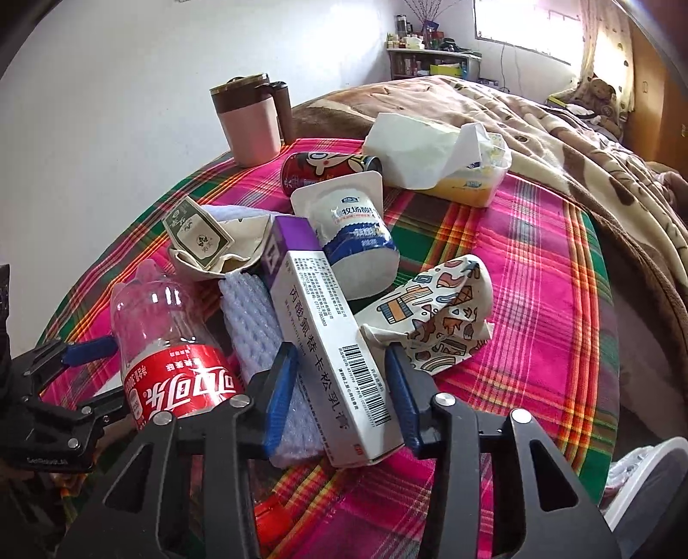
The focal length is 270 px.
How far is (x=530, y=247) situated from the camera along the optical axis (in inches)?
7.06

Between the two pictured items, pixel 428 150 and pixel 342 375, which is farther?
pixel 428 150

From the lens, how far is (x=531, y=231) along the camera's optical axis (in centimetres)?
19.0

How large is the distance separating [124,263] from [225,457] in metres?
0.311

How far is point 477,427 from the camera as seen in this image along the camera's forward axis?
61 mm

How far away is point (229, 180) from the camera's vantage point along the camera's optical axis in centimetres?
31.9

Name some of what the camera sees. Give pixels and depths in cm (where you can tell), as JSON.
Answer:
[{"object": "yoghurt cup", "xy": [357, 241], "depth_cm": 13.7}, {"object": "white foam mesh sheet", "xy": [250, 318]}, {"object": "squashed patterned paper cup", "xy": [439, 318], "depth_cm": 12.2}, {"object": "red can", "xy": [327, 168], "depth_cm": 20.8}, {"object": "tissue pack", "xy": [430, 151], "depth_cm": 20.5}]

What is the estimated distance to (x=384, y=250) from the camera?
0.140 m

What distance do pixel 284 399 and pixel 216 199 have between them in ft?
0.915

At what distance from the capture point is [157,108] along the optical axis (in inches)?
28.62

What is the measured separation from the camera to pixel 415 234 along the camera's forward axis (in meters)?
0.204

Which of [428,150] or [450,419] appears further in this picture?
[428,150]

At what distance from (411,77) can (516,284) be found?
234.3 cm

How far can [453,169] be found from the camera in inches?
6.84

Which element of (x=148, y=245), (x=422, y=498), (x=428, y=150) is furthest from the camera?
(x=148, y=245)

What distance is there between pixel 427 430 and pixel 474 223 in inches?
7.51

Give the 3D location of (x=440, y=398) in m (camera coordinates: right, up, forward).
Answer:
(0.033, -0.036, 0.075)

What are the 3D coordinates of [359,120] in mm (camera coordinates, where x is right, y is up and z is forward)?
(48, 347, 479)
